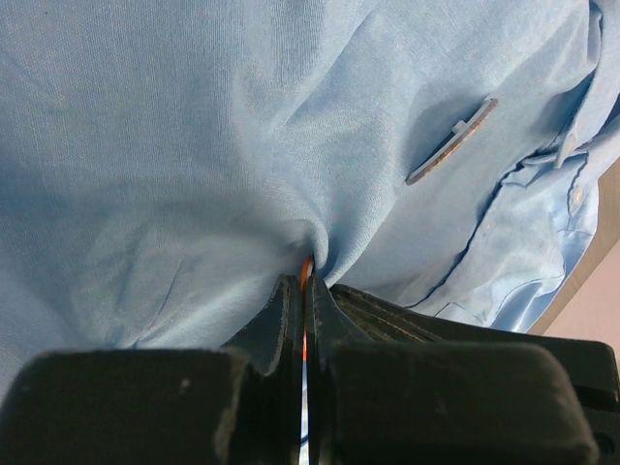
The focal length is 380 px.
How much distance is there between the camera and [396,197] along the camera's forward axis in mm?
158

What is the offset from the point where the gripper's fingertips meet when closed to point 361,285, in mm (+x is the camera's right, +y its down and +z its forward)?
(28, 6, 35)

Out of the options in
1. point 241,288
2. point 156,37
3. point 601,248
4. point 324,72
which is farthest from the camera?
point 601,248

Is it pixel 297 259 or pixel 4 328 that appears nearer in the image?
pixel 4 328

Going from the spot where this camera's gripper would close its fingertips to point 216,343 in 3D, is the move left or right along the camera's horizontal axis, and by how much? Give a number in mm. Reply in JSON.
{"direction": "left", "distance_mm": 33}

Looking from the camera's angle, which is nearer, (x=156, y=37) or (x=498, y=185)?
(x=156, y=37)

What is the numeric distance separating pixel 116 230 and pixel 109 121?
0.028 m

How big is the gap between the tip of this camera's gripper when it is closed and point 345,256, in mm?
19

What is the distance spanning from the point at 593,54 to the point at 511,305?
0.263 metres

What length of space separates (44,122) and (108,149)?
0.013 m

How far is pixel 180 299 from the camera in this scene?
0.121 m

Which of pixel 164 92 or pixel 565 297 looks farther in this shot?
pixel 565 297

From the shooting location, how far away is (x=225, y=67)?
0.087 metres

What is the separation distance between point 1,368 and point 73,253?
1.49 inches

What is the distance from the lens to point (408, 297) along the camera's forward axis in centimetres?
22.3

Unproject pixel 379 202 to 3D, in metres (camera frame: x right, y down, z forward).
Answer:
(0.025, -0.012, 0.140)

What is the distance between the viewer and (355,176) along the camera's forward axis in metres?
0.131

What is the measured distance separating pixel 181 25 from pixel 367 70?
5.3 cm

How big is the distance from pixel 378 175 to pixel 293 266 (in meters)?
0.047

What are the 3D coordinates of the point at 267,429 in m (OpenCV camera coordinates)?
(-0.006, 0.029, 0.056)

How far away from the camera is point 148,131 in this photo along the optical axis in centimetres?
8.9

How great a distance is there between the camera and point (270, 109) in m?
0.101

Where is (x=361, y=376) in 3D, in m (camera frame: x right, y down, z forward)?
(0.004, 0.012, 0.032)

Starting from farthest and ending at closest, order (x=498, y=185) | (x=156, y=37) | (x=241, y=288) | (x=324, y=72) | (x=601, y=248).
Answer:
1. (x=601, y=248)
2. (x=498, y=185)
3. (x=241, y=288)
4. (x=324, y=72)
5. (x=156, y=37)

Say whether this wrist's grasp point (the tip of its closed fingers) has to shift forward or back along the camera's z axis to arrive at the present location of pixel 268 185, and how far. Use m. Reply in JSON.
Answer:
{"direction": "back", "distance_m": 0.036}

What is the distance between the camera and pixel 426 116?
13.7 centimetres

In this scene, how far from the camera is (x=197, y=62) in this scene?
3.32 inches
